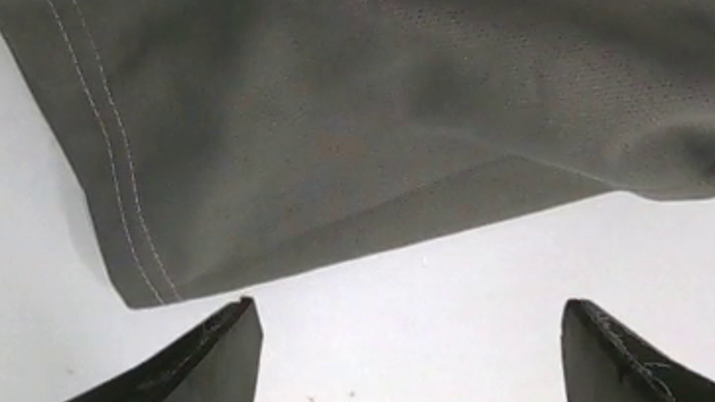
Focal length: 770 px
**Question:** Could you work out how far sideways the hand must move to line up with the grey fabric near (x=333, y=4)?
**Answer:** It comes to 0.020 m left.

**Question:** what's the forward distance to the grey fabric near (x=333, y=4) from the fingertips along the gripper's axis
**Answer:** Approximately 0.095 m.

